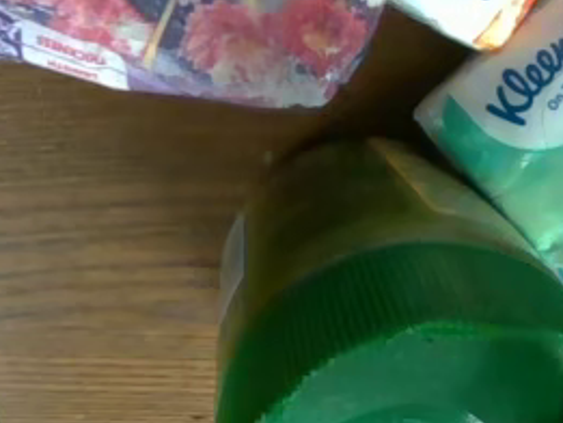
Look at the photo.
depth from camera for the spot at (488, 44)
It's roughly 13.6 cm from the lens.
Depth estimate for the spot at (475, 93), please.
Estimated at 14.1 cm.
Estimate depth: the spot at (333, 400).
Maybe 9.3 cm.
